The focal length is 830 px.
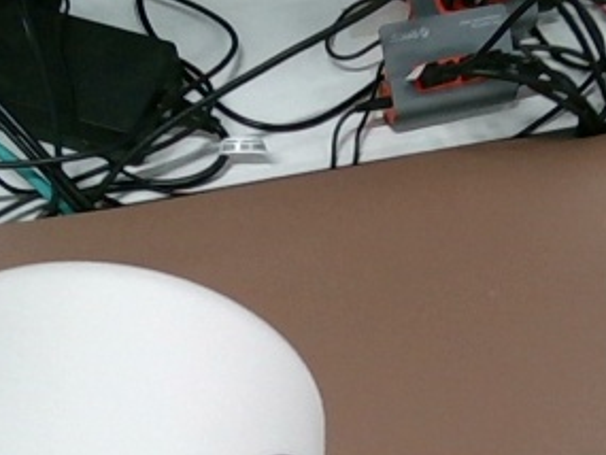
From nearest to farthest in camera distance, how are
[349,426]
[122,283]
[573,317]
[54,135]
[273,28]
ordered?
[122,283]
[349,426]
[573,317]
[54,135]
[273,28]

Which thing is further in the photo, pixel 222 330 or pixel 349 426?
pixel 349 426

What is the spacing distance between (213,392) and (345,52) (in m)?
0.52

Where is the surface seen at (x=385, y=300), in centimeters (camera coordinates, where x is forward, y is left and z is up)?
(50.9, -5.2, -4.6)

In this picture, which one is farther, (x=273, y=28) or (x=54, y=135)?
(x=273, y=28)

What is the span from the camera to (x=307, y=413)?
0.487 feet

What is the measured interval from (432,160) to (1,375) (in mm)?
469

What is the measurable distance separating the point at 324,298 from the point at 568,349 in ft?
0.51

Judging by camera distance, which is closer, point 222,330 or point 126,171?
point 222,330

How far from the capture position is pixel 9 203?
21.75 inches

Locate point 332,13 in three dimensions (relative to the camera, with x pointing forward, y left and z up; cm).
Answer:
(65.5, -2.4, 16.0)

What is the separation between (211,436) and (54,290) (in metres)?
0.04

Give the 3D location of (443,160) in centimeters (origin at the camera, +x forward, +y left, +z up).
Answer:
(57.0, -9.6, 4.5)

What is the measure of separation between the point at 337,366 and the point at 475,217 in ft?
0.47

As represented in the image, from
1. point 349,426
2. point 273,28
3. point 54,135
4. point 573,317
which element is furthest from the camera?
point 273,28

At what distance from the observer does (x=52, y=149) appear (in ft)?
1.84

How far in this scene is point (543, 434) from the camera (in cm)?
46.1

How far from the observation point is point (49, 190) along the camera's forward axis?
542mm

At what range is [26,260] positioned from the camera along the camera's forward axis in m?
0.52

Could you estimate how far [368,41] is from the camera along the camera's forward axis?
2.080 ft

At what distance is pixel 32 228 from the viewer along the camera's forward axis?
0.53 m

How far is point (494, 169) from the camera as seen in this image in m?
0.57

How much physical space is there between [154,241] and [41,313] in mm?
400
